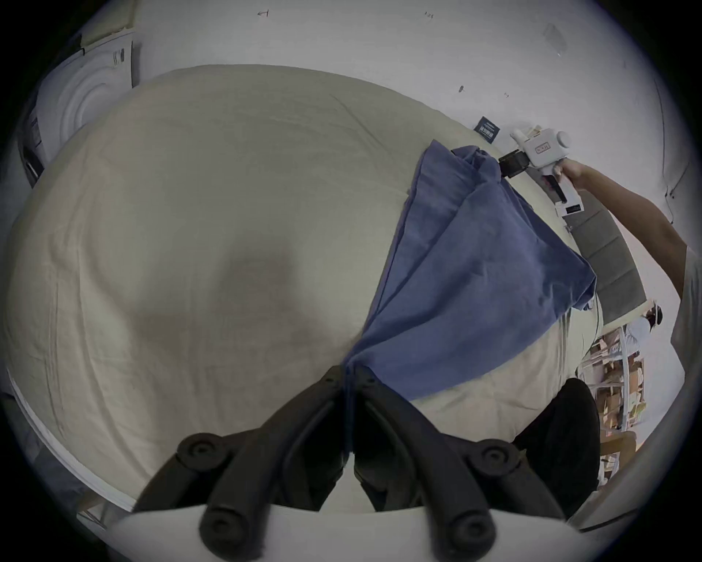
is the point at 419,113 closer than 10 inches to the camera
no

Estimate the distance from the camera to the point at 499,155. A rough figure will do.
about 29 inches

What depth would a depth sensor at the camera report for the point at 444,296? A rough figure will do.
about 7 inches

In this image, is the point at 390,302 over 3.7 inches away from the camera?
yes

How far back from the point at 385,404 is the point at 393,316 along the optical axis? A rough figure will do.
about 3 inches

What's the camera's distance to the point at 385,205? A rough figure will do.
about 8 inches

